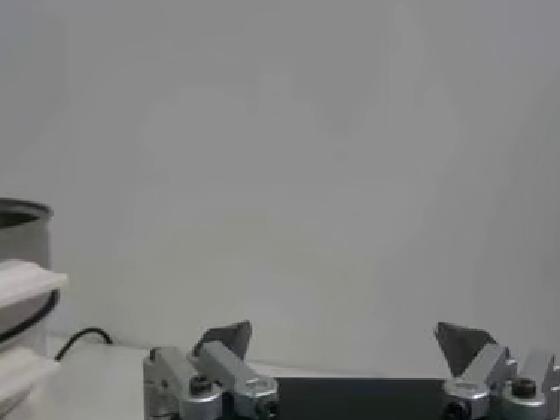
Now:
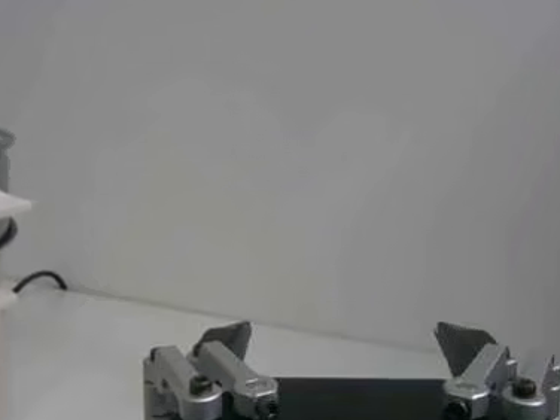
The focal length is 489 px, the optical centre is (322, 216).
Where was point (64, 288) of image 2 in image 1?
[110, 342]
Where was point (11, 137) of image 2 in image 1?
[47, 212]
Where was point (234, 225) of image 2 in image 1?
[265, 272]
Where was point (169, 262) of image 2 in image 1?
[205, 312]
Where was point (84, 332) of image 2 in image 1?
[128, 387]
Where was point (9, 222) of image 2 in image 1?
[51, 293]
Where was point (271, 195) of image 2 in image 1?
[299, 241]
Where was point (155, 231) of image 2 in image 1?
[191, 283]
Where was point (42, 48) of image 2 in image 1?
[78, 119]
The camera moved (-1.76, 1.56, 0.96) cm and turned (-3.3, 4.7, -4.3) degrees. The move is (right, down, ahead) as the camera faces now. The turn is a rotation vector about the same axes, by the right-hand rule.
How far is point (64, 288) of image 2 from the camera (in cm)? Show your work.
In image 1: (110, 342)
Lens distortion: small
Without the rotation = (110, 342) rotated by (3.3, -4.7, 4.3) degrees = (55, 299)
Disparity in y = 299 - 288 = 11 px
Pixels from centre = 299 - 216 = 83 px
Depth = (focal length · move down - pixels from centre · move ahead) / disparity = (489 · 1.56 - 83 · 0.96) / 11 = (762.84 - 79.68) / 11 = 683.16 / 11 = 62.1 cm
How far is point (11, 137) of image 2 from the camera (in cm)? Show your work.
In image 1: (47, 212)
Lens distortion: small
Without the rotation = (47, 212) rotated by (3.3, -4.7, 4.3) degrees = (-7, 160)
Disparity in y = 160 - 137 = 23 px
Pixels from centre = 160 - 216 = -56 px
Depth = (focal length · move down - pixels from centre · move ahead) / disparity = (489 · 1.56 - (-56) · 0.96) / 23 = (762.84 - (-53.76)) / 23 = 816.6 / 23 = 35.5 cm
